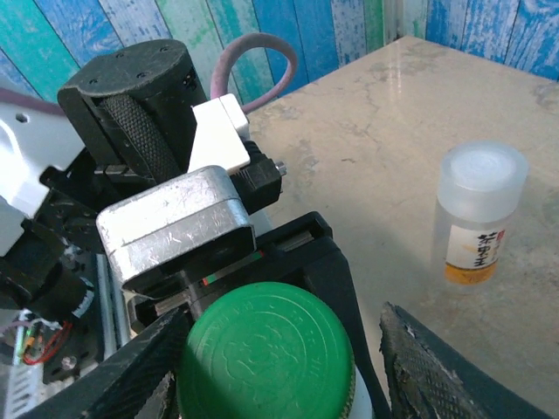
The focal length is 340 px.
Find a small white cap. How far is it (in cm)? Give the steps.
Location: (484, 174)
Opposite edges: (471, 220), (491, 141)
Apparent span = √((491 - 471)² + (220 - 141)²) = 81 px
Real span ≈ 6.3 cm
Distance = focal length × real span / apparent span = 340 × 6.3 / 81 = 26.4 cm
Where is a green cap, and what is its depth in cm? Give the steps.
Location: (268, 353)
Opposite edges: (183, 350), (351, 350)
Apparent span = 351 - 183 = 168 px
Real span ≈ 3.7 cm
Distance = focal length × real span / apparent span = 340 × 3.7 / 168 = 7.5 cm
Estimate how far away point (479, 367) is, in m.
0.30
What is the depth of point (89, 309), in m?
0.44
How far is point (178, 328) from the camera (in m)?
0.09
